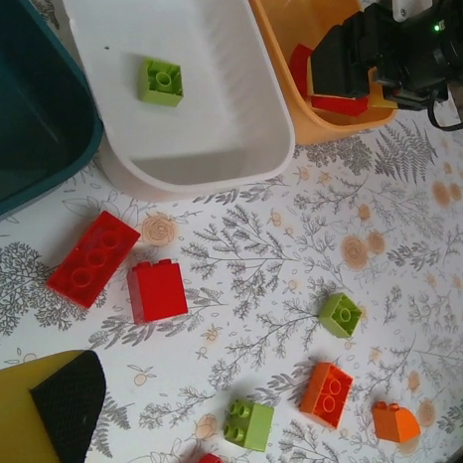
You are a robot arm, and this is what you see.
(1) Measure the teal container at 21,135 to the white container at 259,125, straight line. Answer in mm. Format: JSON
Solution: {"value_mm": 192}
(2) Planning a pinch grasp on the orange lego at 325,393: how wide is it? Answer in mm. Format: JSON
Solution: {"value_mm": 38}
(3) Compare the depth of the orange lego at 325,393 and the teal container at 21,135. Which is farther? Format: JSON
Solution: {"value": "orange lego"}
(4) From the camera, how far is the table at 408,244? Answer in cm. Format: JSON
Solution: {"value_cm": 49.9}
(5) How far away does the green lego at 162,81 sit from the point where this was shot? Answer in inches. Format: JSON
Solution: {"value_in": 13.2}
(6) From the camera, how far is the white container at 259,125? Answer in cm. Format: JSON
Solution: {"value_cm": 36.5}
